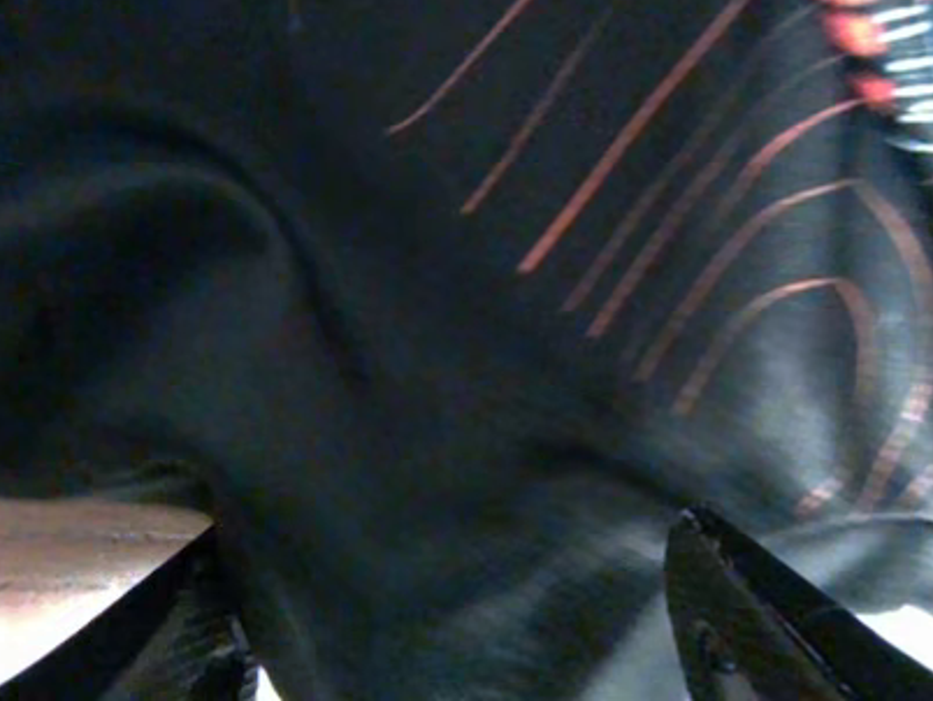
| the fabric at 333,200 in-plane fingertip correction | 2 cm left and 4 cm up. |
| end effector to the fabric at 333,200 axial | 2 cm. |
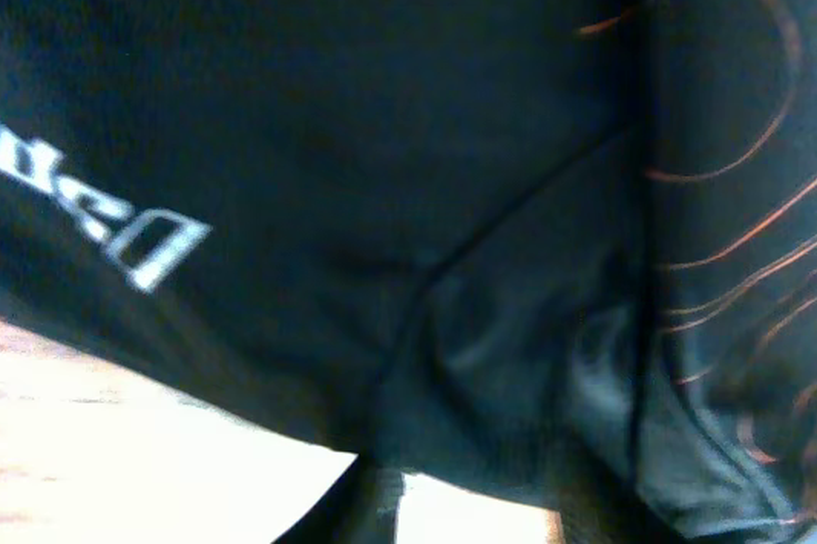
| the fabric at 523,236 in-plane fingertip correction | 1 cm right and 4 cm up. |
